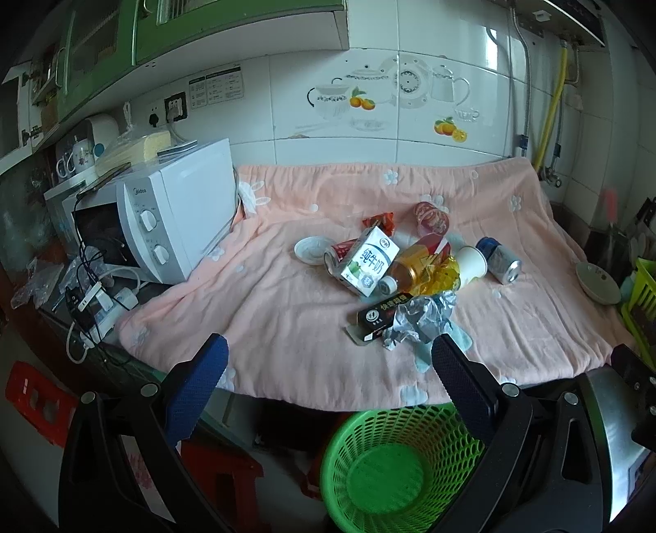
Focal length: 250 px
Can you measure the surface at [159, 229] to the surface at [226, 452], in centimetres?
68.8cm
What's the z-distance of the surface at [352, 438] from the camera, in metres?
0.339m
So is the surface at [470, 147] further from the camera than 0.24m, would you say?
yep
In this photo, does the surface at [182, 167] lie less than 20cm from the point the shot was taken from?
nope
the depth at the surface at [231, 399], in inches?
24.4in
